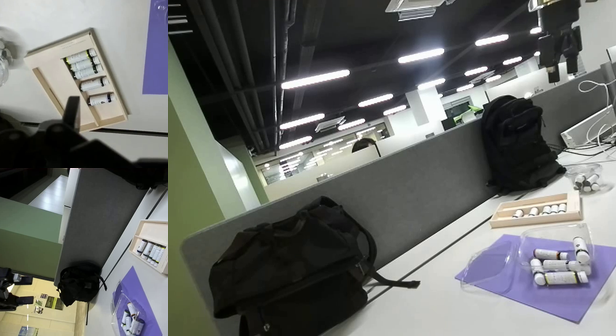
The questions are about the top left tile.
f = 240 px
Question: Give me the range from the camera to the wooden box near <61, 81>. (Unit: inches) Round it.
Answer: Approximately 26 inches

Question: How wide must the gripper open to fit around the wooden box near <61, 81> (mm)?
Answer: Approximately 192 millimetres

